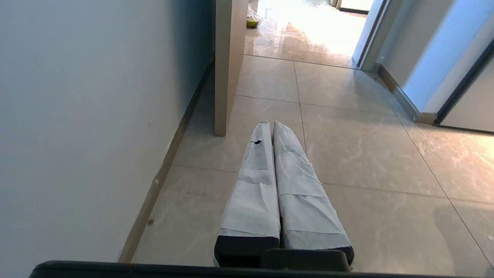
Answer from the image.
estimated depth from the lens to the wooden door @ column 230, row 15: 85 cm.
